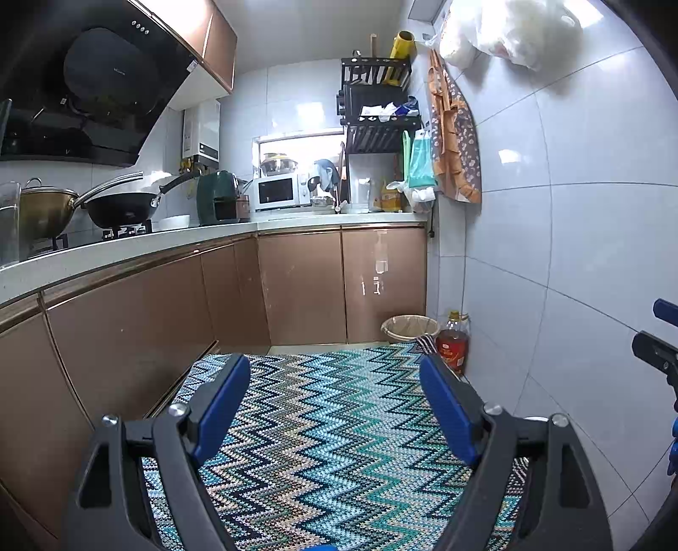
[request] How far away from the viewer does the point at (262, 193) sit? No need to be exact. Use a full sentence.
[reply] The distance from the camera to the point at (262, 193) comes out to 1776 mm.
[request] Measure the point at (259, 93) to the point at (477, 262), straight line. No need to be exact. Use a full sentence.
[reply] The estimated distance from the point at (477, 262) to the point at (259, 93) is 1973 mm.
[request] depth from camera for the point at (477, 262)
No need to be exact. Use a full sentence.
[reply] Looking through the camera, the point at (477, 262) is about 1033 mm away.
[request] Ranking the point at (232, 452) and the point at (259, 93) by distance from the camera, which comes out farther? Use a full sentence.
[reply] When the point at (232, 452) and the point at (259, 93) are compared by camera distance, the farther is the point at (259, 93).
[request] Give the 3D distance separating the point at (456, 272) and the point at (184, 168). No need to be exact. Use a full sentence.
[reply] The estimated distance from the point at (184, 168) to the point at (456, 272) is 1729 mm.
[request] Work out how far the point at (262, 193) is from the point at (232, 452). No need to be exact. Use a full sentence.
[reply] Measured point to point, the point at (262, 193) and the point at (232, 452) are 1772 mm apart.
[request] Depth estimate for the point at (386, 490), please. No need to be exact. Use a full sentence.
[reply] From the lens, the point at (386, 490) is about 253 mm away.
